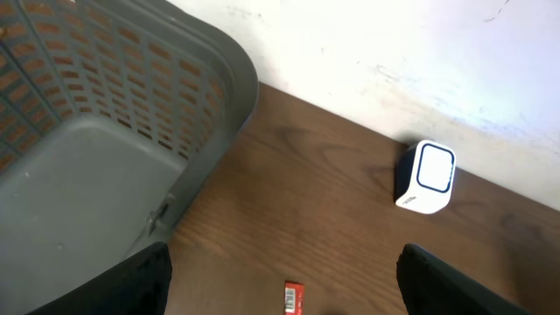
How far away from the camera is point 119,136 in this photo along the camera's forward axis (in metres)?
0.481

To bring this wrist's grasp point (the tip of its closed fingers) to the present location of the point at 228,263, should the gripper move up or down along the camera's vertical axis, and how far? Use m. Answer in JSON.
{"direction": "down", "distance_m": 0.130}

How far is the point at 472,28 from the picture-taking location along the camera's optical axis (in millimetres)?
399

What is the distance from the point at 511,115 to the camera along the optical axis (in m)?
0.502

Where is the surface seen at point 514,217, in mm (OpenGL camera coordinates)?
(527, -135, -636)

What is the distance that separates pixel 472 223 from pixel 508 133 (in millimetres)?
198

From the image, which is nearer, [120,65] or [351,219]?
[120,65]

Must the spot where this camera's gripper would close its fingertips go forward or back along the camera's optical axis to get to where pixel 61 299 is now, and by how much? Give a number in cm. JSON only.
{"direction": "back", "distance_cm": 3.6}

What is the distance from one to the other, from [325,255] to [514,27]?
434mm

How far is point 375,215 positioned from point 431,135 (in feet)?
0.712

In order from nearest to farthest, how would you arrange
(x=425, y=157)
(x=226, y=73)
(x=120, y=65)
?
1. (x=226, y=73)
2. (x=120, y=65)
3. (x=425, y=157)

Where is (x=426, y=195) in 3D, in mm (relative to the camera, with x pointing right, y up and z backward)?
(267, -70, -523)

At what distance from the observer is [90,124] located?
47.7cm

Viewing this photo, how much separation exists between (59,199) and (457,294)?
513 mm

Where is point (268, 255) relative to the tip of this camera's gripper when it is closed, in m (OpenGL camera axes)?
(-0.022, -0.125, -0.364)

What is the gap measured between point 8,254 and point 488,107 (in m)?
0.774

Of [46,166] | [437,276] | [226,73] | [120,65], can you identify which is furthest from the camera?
[46,166]

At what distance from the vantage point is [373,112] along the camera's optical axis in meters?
0.596

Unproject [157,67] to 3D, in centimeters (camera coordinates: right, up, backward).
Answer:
(-14.3, 10.4, -32.6)

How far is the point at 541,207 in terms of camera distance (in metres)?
0.672

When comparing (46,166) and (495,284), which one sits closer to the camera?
(46,166)

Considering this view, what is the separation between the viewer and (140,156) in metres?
0.476

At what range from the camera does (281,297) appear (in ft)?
1.434

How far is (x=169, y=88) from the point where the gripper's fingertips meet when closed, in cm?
31.3

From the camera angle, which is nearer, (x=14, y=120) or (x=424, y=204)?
(x=14, y=120)

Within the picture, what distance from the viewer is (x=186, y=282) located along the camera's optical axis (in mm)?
412

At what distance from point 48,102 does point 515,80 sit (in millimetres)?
715
